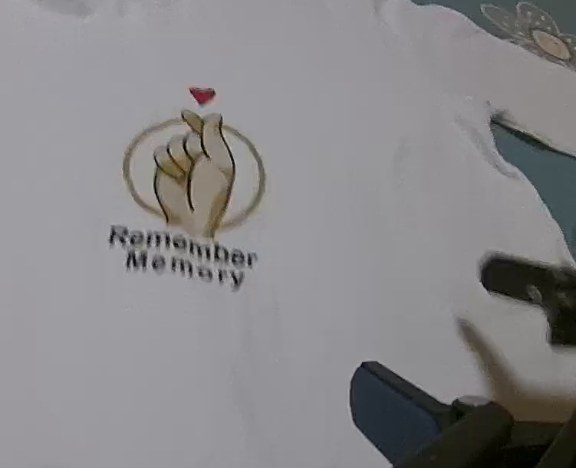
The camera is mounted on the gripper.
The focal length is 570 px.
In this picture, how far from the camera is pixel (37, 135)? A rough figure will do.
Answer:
About 28 centimeters
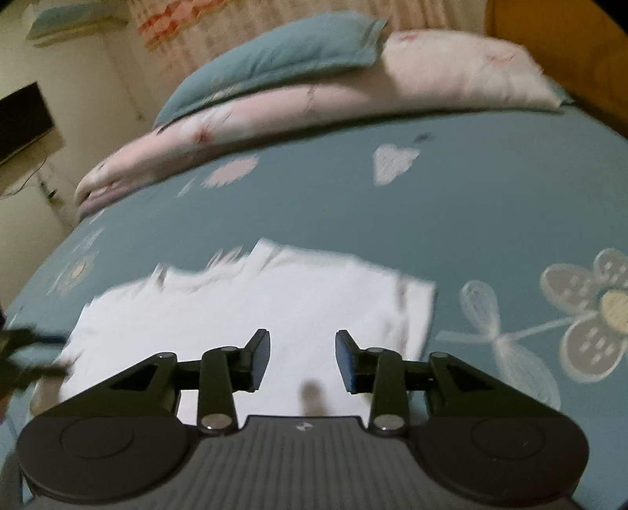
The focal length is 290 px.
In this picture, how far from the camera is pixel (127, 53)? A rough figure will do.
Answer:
About 172 centimeters
